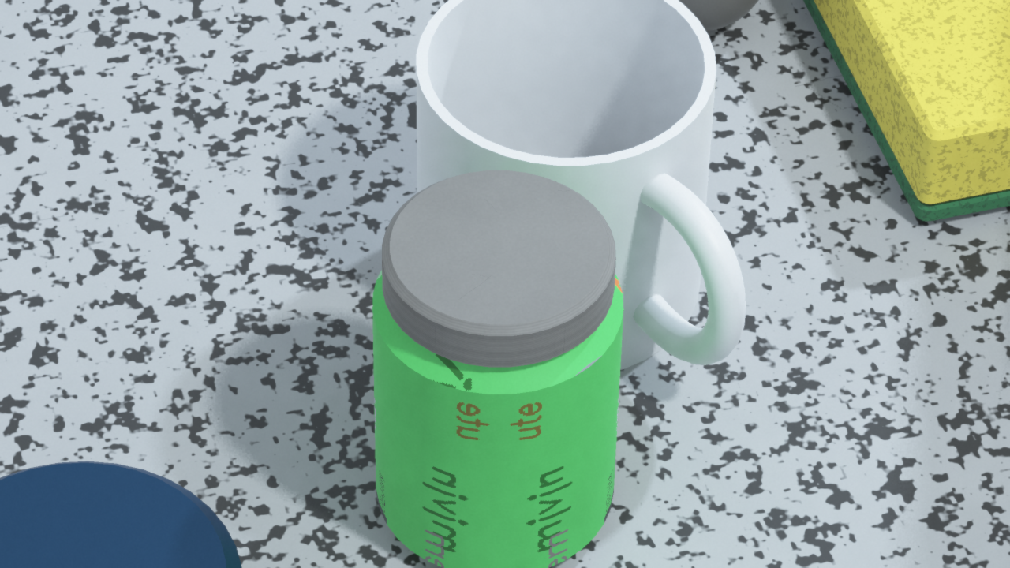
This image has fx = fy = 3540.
Q: Please compare the jar @ (496, 371) and the mug @ (589, 108) and say which is nearer to the camera. Answer in JSON.
A: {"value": "jar"}
Q: Could you estimate how far pixel (1008, 2) is from the camera (cm)? Answer in JSON.
A: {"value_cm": 103.0}
Q: Along the viewing direction, how far away is pixel (975, 58) (cm)? Answer in JSON.
A: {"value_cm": 101.3}
Q: What's the distance from my viewpoint to pixel (851, 46) (cm)? Answer in JSON.
A: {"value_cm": 104.3}
Q: How much distance lies between the mug @ (589, 108) and pixel (432, 427), point to point (cm)? Answer in JSON.
A: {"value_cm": 15.6}
Q: What's the spatial distance between pixel (1008, 2) and pixel (885, 406) (cm)? Answer in JSON.
A: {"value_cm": 13.7}
Q: From the camera, how far is pixel (885, 406) (cm)? Answer in JSON.
A: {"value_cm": 96.9}
Q: So how far away from us is pixel (432, 427) in this picture (cm)? Answer in JSON.
A: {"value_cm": 88.3}
